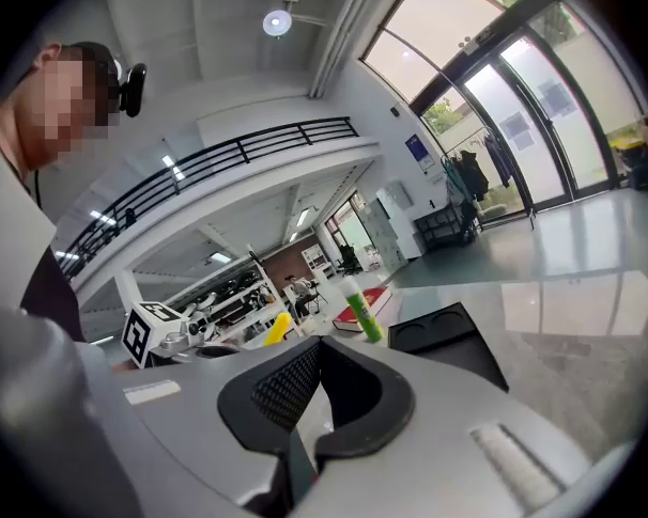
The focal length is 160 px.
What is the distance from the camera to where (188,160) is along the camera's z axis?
2.068m

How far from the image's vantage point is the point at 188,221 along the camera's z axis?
1873mm

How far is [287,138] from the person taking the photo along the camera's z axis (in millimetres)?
2700

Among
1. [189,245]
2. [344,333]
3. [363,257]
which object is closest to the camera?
[344,333]

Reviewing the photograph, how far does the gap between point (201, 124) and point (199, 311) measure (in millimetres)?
3734

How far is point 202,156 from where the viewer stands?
219.3 centimetres

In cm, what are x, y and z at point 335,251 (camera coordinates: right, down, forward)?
(39.3, -26.2, 561.4)

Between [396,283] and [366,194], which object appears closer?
[396,283]

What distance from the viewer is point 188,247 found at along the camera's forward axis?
294.0 centimetres

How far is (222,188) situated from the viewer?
2.061 m

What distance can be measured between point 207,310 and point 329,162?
3.108 metres

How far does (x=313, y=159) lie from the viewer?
2572 millimetres

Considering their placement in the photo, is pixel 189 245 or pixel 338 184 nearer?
pixel 189 245

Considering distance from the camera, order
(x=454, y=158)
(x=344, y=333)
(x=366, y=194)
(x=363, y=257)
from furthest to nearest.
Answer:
1. (x=363, y=257)
2. (x=366, y=194)
3. (x=454, y=158)
4. (x=344, y=333)

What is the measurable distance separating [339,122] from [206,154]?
2.992 meters

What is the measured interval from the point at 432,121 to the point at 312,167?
2.414 m

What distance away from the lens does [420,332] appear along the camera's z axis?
12.84 inches

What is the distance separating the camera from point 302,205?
4505 millimetres

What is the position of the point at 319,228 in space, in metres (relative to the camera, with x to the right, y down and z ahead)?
(-0.170, -1.103, 5.652)

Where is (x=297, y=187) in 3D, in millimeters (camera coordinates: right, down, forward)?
(-516, -1415, 3001)

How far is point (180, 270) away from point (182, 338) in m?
5.042

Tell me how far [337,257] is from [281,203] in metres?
2.761

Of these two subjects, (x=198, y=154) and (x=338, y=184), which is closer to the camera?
(x=198, y=154)
